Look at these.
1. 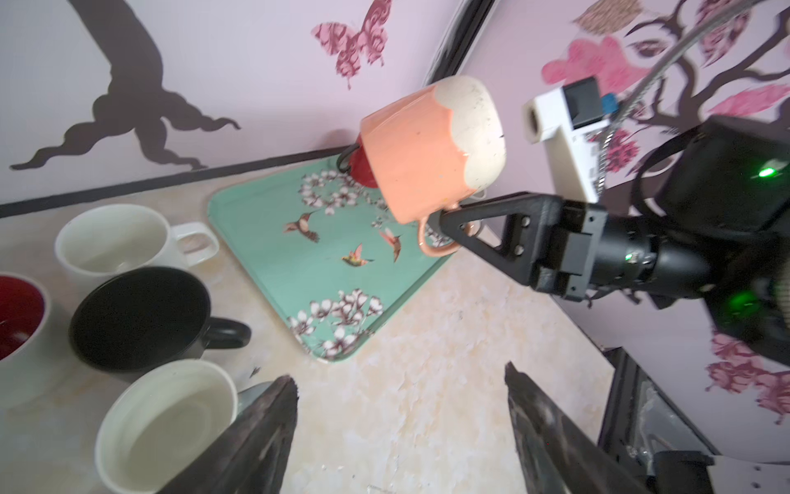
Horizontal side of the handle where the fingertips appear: right
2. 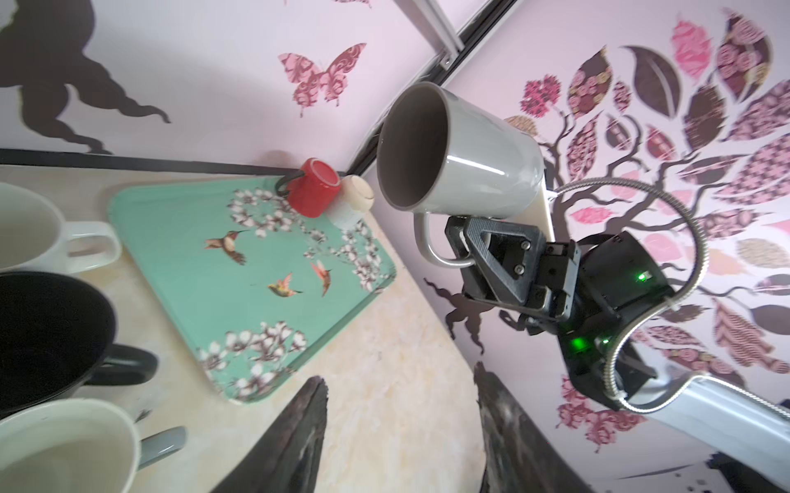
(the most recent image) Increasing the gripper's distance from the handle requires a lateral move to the right.
